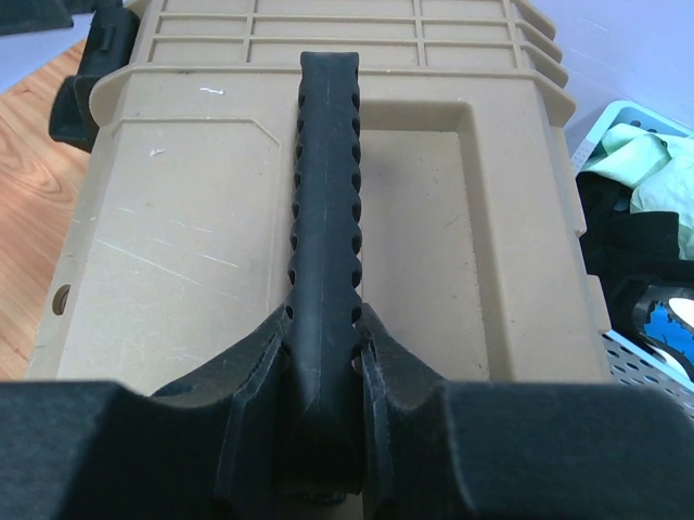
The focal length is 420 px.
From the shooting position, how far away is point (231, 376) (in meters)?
0.08

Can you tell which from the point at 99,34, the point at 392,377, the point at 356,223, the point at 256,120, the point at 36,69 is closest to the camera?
the point at 392,377

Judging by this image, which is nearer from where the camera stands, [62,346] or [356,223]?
[356,223]

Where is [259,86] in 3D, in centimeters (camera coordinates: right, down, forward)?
(-3.8, -7.7, 18.9)

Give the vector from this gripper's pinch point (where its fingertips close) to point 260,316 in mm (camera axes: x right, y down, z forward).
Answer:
(-23, 2, 0)

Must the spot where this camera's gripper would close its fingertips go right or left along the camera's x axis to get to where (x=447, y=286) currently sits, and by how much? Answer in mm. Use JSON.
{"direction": "right", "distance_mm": 48}

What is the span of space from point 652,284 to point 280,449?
0.30m

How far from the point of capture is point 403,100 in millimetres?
188

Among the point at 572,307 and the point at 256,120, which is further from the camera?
the point at 256,120

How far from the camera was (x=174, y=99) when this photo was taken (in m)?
0.19

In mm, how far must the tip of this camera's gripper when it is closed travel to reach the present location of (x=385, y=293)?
30

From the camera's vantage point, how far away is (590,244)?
336mm

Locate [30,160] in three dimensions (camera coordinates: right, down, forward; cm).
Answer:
(-32.4, -10.0, 43.2)

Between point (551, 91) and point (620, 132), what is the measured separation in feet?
0.70

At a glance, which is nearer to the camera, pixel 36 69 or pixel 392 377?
pixel 392 377

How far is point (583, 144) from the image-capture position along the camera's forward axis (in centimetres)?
34.8

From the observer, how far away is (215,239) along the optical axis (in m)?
0.16

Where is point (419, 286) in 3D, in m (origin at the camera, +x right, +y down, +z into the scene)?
(0.030, 0.012, 0.170)

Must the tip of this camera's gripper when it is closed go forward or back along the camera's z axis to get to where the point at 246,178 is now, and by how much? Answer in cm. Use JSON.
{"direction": "forward", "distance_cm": 2.2}

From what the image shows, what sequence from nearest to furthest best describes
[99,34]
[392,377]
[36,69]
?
[392,377] → [99,34] → [36,69]

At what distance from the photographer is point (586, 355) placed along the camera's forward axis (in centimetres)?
15.1

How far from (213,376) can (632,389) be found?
0.232 ft

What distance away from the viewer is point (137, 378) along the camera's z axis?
0.14 metres

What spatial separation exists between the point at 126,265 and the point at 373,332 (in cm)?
10.2

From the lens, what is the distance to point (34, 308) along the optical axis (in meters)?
0.37

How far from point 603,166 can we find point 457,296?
0.28 meters

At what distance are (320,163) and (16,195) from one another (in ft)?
1.45
